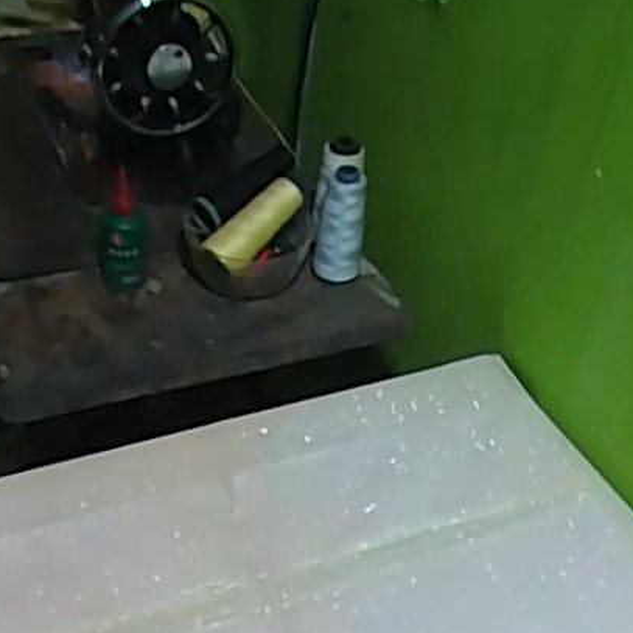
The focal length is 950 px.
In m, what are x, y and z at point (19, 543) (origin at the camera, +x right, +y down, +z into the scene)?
(-0.204, 0.156, 0.636)

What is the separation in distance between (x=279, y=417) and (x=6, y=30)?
2.026 ft

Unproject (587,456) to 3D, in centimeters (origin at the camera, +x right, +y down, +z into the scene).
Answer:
(21.6, 11.2, 76.8)

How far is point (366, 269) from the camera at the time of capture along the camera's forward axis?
90.5cm

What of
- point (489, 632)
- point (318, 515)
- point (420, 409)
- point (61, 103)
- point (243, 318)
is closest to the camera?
point (489, 632)

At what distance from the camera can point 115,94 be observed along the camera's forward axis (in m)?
0.834

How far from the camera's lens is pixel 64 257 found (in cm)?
87.1

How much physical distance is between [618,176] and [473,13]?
0.650 feet

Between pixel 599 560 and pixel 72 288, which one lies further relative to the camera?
pixel 72 288

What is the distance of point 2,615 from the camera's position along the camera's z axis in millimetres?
595

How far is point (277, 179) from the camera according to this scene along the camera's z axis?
0.867 m

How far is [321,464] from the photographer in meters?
0.715

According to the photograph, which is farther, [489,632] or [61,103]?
[61,103]

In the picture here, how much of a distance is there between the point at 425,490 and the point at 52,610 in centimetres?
28.0

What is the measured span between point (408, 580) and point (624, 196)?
0.305m

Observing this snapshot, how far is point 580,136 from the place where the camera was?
0.703 metres

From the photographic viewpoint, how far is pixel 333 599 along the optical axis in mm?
638

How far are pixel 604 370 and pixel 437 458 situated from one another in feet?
0.468

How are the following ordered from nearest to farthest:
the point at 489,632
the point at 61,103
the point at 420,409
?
the point at 489,632, the point at 420,409, the point at 61,103

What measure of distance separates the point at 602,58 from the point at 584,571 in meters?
0.358

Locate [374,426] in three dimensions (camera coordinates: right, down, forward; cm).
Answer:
(4.5, 8.7, 75.0)

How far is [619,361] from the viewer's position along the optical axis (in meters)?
0.722

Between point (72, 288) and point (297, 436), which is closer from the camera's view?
point (297, 436)
